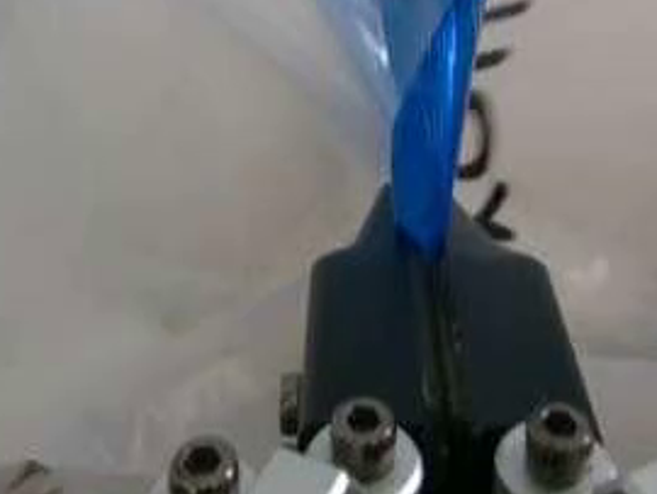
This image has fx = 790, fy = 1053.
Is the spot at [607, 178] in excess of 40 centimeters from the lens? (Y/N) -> Y
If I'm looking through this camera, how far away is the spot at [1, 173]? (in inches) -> 14.1 inches
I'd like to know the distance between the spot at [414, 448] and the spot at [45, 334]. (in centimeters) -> 33.8 centimeters
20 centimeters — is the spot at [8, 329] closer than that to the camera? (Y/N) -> N
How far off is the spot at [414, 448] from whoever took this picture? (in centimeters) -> 9.4 centimeters
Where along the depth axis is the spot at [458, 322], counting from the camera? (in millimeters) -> 112 millimeters
